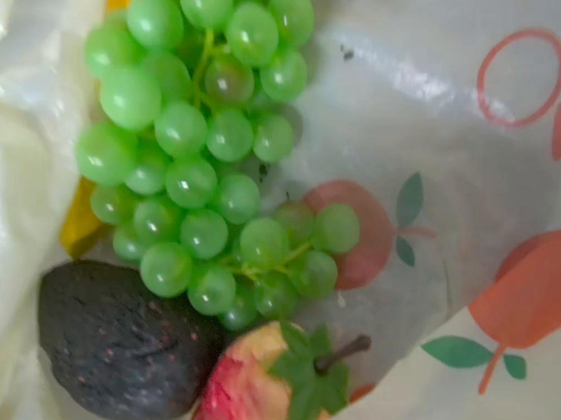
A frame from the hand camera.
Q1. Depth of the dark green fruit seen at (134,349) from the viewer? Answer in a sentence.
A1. Seen from the camera, the dark green fruit seen at (134,349) lies at a depth of 13.3 centimetres.

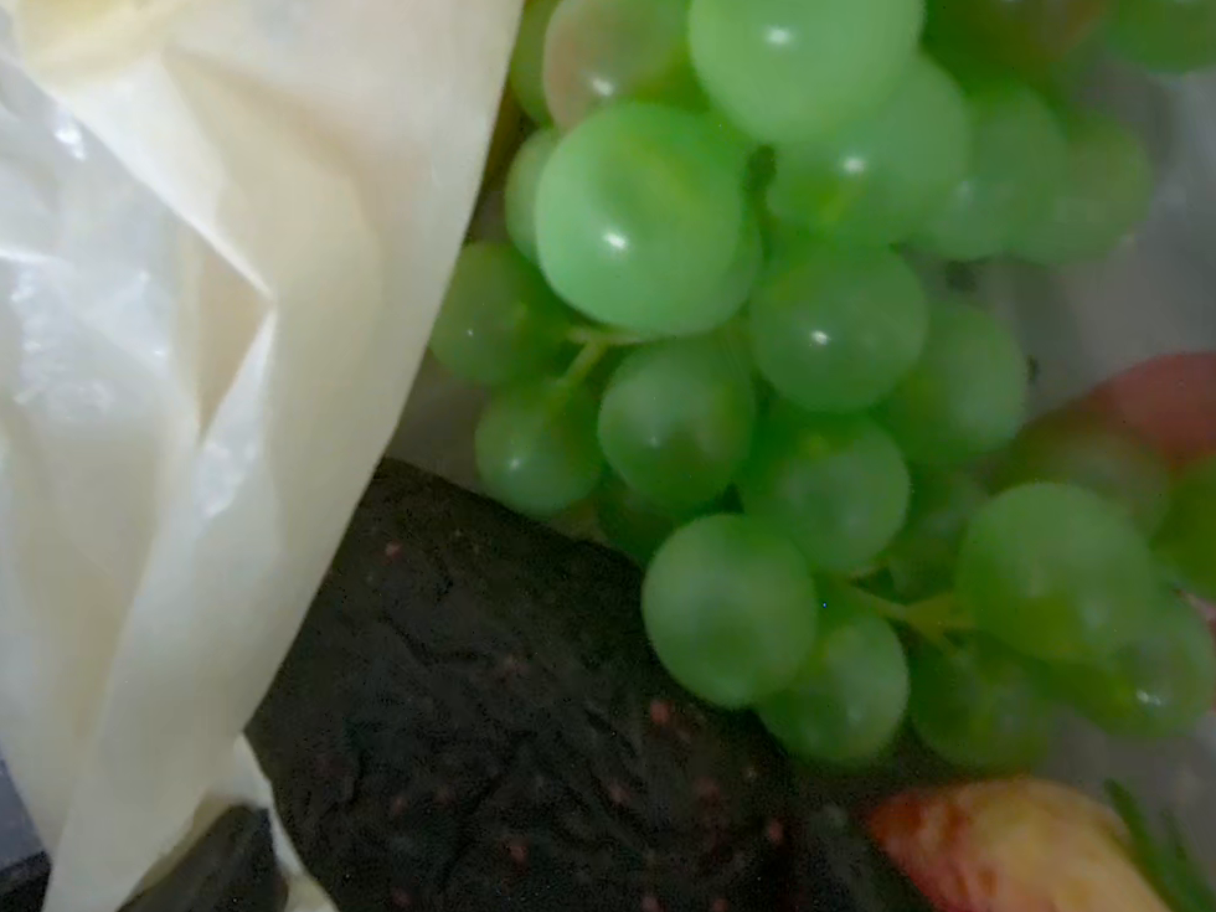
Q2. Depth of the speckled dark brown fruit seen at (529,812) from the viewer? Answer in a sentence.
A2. Seen from the camera, the speckled dark brown fruit seen at (529,812) lies at a depth of 9.1 centimetres.

